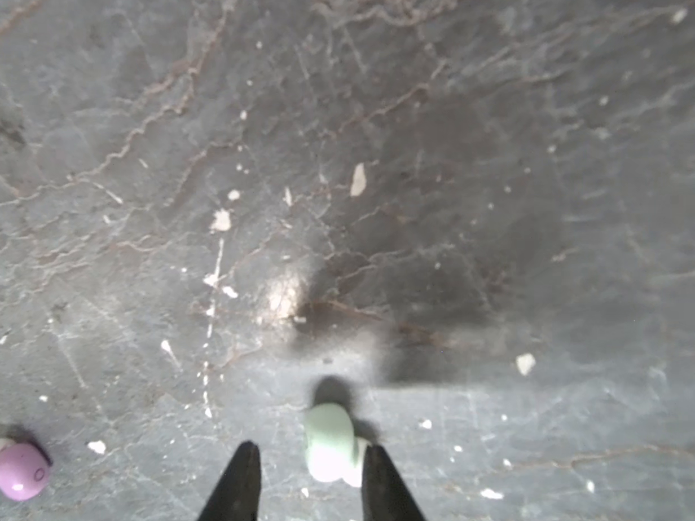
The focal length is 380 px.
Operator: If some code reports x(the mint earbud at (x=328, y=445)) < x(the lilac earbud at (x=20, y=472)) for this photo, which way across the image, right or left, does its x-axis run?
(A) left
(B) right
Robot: A
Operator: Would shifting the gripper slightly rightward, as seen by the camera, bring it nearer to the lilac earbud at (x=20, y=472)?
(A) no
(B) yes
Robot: A
